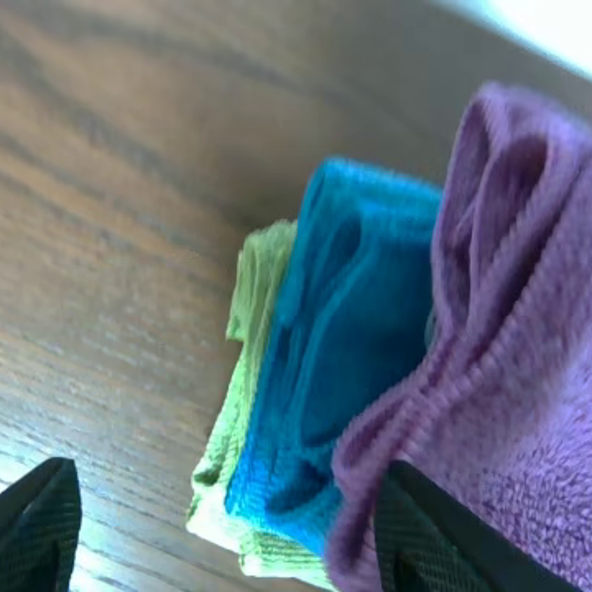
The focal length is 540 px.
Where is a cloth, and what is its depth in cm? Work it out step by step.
Pixel: (344, 347)
Endpoints: (294, 538), (391, 172)
Span in pixels = sqrt((391 - 294)^2 + (538 - 172)^2) = 379 px
Physical span ≈ 10.8 cm
Distance from the camera = focal length * physical span / span in pixels = 540 * 10.8 / 379 = 15.4 cm
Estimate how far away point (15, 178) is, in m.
0.213
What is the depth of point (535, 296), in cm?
10.7
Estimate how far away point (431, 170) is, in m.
0.233
